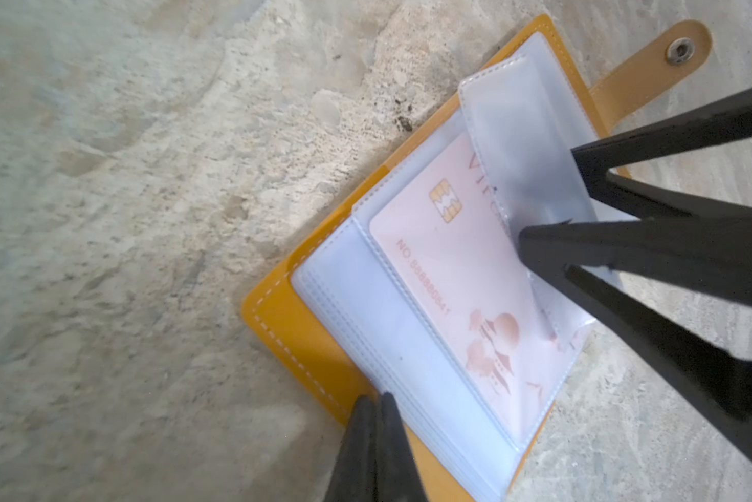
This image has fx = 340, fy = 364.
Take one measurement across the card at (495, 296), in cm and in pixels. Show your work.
Actual size ≈ 9.3 cm
Edge pixels: (415, 178), (556, 387)
Size in pixels = sqrt((556 - 415)^2 + (387 - 178)^2) = 252 px
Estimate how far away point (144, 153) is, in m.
0.085
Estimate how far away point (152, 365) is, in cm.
8.1
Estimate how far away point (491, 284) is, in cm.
11.9
